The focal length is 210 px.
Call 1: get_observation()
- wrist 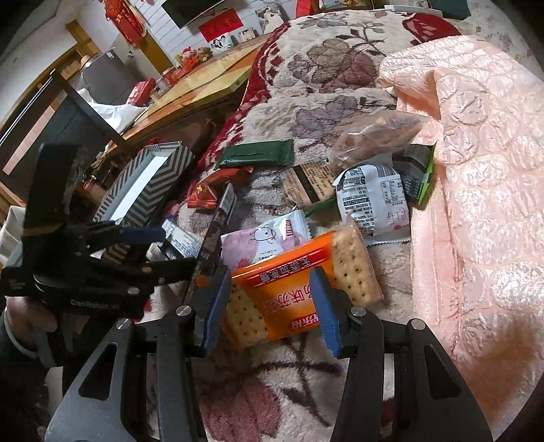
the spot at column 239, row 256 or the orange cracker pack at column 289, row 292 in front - the orange cracker pack at column 289, row 292
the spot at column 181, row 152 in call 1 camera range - 29 cm
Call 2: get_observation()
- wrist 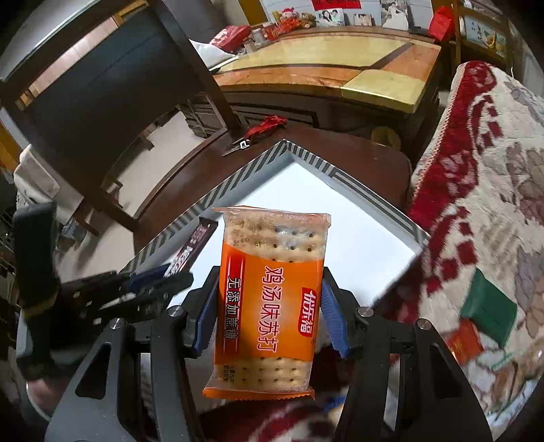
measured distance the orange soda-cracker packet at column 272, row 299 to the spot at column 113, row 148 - 39 cm
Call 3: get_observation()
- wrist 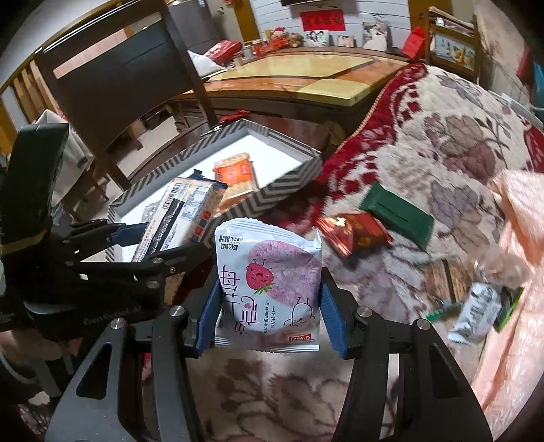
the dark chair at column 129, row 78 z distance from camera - 34 cm
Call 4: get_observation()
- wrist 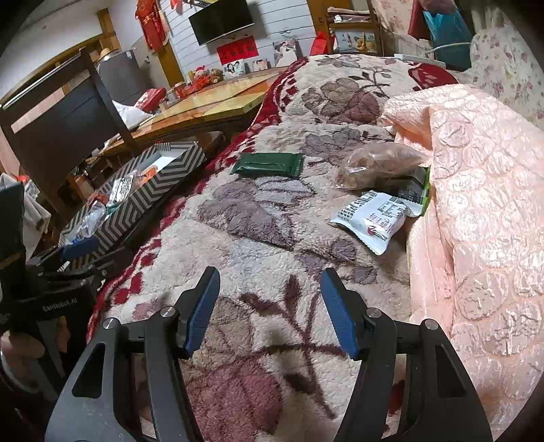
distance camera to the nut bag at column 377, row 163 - 17 cm
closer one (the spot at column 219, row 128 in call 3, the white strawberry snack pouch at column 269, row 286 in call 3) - the white strawberry snack pouch at column 269, row 286 in call 3
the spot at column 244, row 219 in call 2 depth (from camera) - 11 cm
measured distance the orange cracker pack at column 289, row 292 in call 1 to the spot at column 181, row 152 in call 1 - 27 cm
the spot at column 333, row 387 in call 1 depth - 11 cm
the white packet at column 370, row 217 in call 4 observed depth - 16 cm
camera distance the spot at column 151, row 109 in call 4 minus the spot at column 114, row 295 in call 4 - 109 cm
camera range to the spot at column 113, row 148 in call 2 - 29 cm
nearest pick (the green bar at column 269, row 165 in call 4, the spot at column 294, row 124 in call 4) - the green bar at column 269, row 165 in call 4
